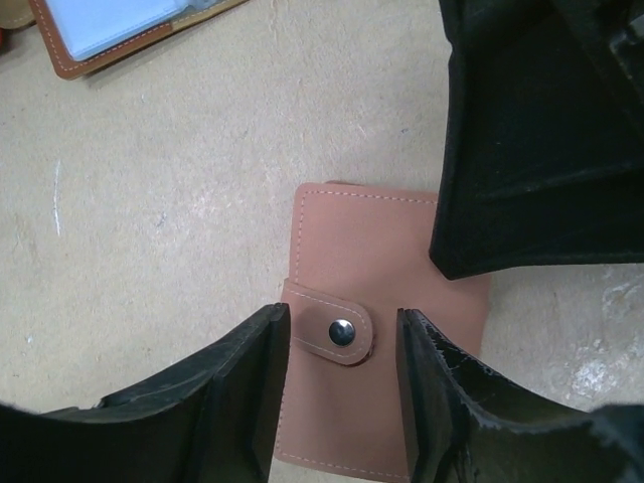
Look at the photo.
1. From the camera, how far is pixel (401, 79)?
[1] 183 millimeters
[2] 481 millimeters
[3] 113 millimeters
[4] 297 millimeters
[1]
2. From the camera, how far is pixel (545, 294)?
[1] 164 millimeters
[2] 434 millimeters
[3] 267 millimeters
[1]
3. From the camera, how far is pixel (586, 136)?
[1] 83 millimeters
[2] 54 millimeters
[1]
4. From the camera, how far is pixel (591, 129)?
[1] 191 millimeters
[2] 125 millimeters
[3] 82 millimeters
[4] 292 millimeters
[3]
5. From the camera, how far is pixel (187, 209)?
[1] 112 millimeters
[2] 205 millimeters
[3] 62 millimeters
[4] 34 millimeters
[2]
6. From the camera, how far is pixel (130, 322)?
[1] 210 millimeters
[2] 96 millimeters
[1]
